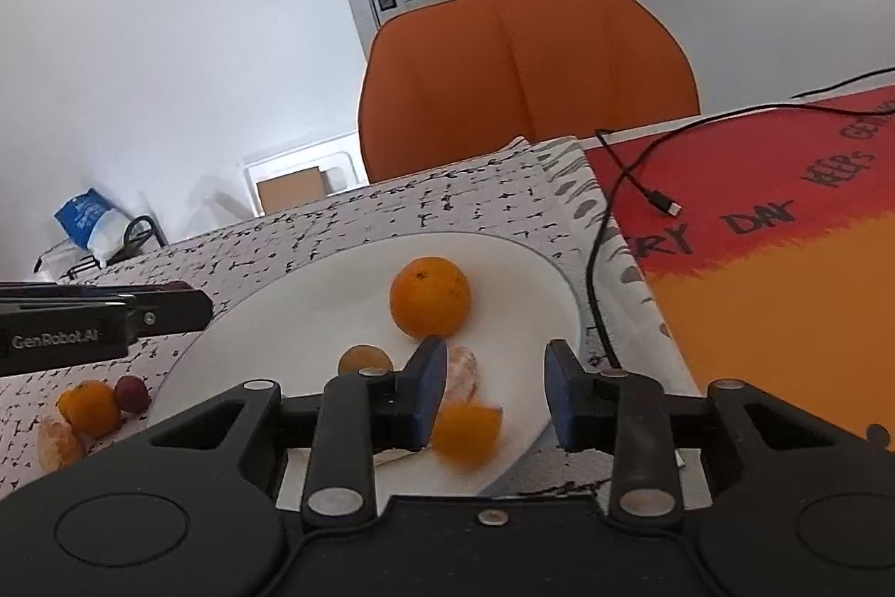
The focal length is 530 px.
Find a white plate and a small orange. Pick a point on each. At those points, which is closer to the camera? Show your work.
White plate: at (290, 331), depth ~ 27.9 cm
Small orange: at (428, 290), depth ~ 25.1 cm
Comparison: 25.1 < 27.9
Closer to the camera: small orange
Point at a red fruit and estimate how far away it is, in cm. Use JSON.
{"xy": [131, 393], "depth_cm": 25.8}
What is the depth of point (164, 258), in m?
0.498
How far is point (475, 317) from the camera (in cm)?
26.0
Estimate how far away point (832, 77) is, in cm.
73.7
